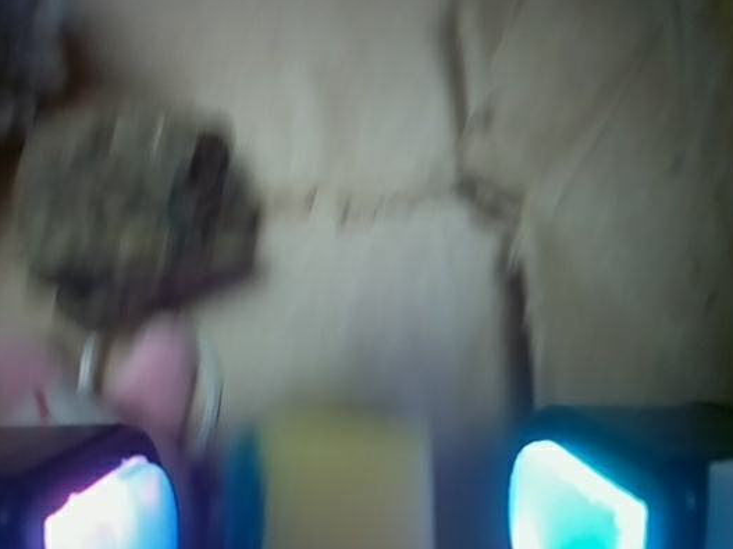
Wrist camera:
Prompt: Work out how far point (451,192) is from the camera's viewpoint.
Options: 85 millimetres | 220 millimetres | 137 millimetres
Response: 85 millimetres

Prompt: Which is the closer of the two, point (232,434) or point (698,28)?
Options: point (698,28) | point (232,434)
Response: point (232,434)

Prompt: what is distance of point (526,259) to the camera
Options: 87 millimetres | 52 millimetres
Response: 87 millimetres

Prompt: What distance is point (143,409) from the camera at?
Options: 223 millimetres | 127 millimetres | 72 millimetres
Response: 72 millimetres

